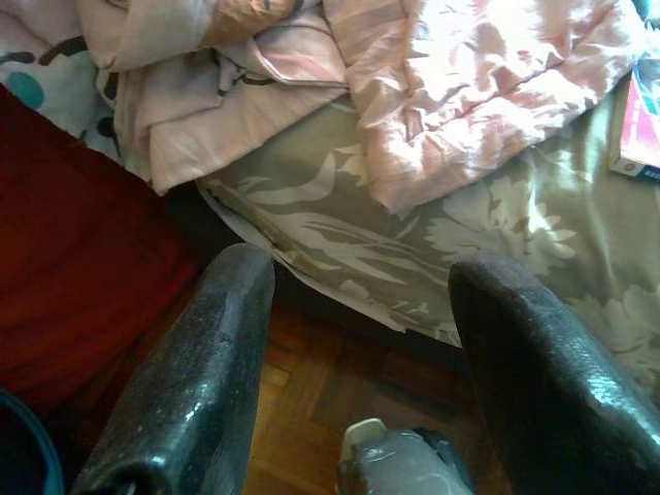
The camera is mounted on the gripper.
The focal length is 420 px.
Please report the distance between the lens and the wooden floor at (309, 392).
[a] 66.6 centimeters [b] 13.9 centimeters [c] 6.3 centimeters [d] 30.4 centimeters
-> a
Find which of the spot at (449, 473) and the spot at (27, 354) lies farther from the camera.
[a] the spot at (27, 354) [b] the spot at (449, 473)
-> a
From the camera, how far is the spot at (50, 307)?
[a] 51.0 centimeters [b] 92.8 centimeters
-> a
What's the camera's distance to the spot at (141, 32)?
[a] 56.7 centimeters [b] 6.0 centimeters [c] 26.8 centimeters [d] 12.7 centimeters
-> c
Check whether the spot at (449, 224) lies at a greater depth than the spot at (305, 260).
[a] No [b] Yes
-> a
